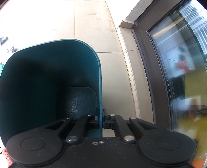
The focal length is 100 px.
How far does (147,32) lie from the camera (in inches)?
18.13

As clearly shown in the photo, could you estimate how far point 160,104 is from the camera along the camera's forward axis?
1.558 ft

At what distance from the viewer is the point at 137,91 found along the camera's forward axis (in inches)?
20.39

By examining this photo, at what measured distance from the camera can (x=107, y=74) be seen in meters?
0.503

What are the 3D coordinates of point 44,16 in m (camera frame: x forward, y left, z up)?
(0.436, 0.405, 0.497)

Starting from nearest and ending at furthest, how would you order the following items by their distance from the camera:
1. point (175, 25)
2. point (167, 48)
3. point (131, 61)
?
1. point (175, 25)
2. point (167, 48)
3. point (131, 61)

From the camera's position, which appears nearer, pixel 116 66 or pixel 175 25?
pixel 175 25

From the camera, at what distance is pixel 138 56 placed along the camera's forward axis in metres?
0.554

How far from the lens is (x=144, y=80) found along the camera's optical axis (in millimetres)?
541

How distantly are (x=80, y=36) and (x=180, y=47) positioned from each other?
0.529 meters

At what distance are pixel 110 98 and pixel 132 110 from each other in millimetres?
149

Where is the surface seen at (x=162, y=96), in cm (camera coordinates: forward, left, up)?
(45.8, -30.8, -3.2)

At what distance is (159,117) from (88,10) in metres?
0.873

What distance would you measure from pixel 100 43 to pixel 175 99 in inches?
20.35

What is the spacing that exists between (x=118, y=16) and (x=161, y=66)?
437mm

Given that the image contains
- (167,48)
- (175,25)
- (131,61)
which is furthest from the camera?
(131,61)

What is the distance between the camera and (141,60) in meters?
0.560

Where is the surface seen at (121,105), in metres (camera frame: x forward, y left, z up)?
(0.503, -0.091, -0.077)

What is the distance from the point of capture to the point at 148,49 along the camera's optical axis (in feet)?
1.608

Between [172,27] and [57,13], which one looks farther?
[57,13]

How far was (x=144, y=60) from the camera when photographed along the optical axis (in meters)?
0.541

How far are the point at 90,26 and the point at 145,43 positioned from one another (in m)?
0.354

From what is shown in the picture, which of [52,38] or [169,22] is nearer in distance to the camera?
[169,22]
